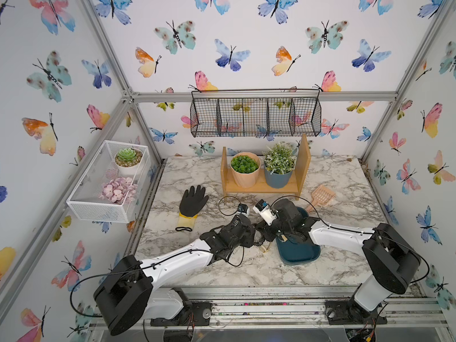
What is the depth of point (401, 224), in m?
0.998
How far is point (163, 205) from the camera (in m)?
1.040
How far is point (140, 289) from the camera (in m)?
0.410
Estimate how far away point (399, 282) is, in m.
0.444
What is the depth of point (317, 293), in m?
0.824
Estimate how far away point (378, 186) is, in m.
1.141
